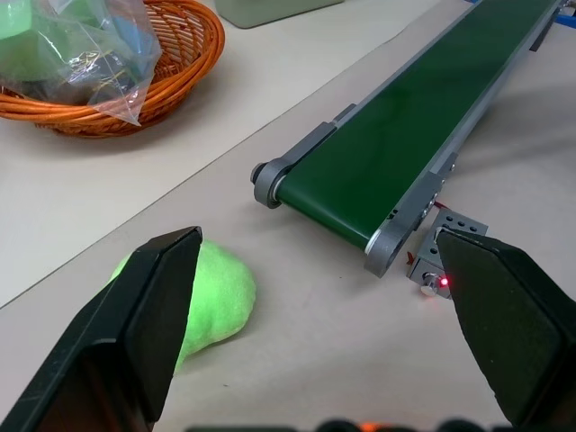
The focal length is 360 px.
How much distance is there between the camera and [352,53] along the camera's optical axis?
51.8cm

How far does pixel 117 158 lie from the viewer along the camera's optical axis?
0.359 meters

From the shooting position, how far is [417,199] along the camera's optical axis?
246mm

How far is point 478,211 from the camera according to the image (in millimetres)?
322

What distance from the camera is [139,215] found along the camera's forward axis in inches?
12.31

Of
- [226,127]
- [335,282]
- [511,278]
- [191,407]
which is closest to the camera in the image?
[511,278]

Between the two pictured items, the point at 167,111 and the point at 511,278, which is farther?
the point at 167,111

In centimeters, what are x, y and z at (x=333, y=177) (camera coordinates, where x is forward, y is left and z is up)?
(26.4, -3.4, 3.0)

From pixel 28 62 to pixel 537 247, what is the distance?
465 mm

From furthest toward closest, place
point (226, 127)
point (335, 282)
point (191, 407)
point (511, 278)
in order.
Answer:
point (226, 127), point (335, 282), point (191, 407), point (511, 278)

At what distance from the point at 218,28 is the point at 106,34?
0.129m

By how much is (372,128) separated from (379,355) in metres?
0.182

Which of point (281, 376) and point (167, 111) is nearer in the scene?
point (281, 376)

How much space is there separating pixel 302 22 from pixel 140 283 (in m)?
0.623

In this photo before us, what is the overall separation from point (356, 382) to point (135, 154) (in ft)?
0.980

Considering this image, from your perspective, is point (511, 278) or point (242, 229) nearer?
point (511, 278)

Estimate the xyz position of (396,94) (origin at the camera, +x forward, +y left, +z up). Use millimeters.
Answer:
(334, -103, 116)

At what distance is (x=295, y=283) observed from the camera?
274mm

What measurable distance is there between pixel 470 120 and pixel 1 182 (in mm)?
438

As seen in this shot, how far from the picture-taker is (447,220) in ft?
0.917

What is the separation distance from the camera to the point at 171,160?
0.359 metres

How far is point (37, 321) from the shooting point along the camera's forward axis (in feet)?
0.814

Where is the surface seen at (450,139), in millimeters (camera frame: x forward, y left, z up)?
(293, -135, 65)
